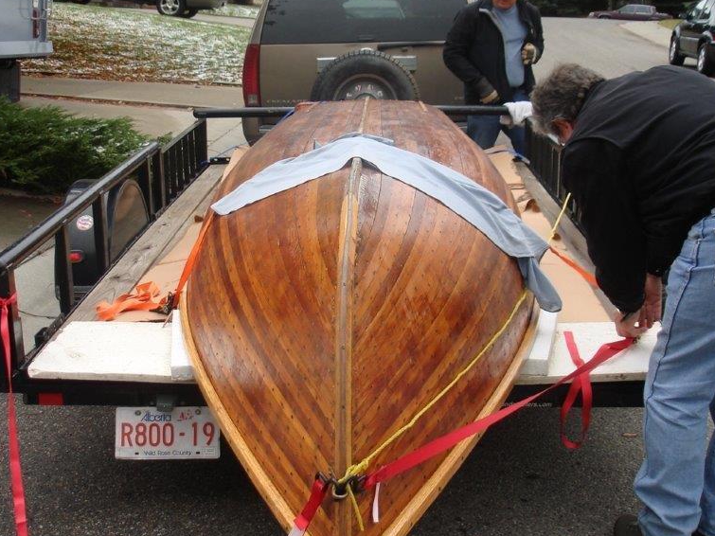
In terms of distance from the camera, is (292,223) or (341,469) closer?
(341,469)

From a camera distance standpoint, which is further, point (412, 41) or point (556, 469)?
point (412, 41)

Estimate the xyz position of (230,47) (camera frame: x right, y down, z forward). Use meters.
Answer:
(-2.81, -4.87, 20.51)

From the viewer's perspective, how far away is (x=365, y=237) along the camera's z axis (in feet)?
10.2

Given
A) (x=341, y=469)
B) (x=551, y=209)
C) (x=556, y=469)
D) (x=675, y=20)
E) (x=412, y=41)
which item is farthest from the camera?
(x=675, y=20)

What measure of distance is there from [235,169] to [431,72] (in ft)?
10.8

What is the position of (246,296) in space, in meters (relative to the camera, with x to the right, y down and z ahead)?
(-0.39, 0.10, 3.24)

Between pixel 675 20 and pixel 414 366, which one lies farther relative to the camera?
pixel 675 20

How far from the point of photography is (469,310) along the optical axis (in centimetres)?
319

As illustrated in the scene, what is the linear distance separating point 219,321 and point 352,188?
664 mm

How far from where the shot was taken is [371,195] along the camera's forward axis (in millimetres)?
3295

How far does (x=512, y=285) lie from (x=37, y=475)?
6.96ft

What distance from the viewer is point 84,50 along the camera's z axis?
58.8 ft

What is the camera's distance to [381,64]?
20.7 ft

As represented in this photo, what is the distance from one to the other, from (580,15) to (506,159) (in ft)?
149

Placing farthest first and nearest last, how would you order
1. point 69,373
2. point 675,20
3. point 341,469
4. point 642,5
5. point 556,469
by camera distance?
1. point 642,5
2. point 675,20
3. point 556,469
4. point 69,373
5. point 341,469

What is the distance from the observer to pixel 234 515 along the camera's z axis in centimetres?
364

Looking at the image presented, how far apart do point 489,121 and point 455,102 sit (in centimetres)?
66

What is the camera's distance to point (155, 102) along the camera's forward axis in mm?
13198

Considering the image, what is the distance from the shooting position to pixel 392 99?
606 centimetres

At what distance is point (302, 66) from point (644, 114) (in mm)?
4581

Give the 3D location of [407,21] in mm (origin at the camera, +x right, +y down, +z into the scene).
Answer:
(403, -1983, 7491)

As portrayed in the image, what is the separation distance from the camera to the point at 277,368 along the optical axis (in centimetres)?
297
